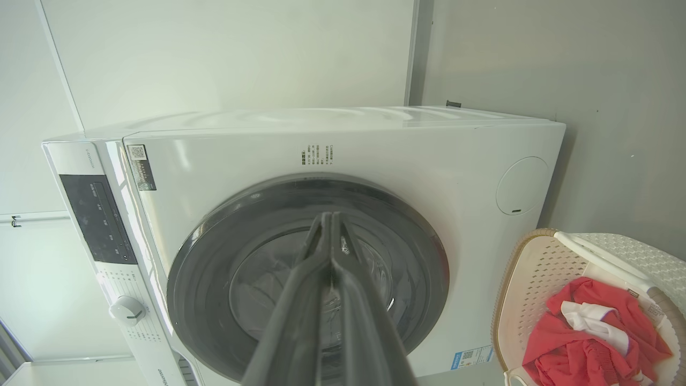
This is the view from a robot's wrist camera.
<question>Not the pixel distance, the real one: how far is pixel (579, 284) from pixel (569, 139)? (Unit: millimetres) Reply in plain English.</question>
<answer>Measured in 3D, the distance from pixel (579, 284) to pixel (569, 139) is 255mm.</answer>
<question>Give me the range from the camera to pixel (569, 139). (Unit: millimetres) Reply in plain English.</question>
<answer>The camera's distance to pixel (569, 139) comes out to 464mm.</answer>
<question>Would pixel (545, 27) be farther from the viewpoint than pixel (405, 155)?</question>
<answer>yes</answer>
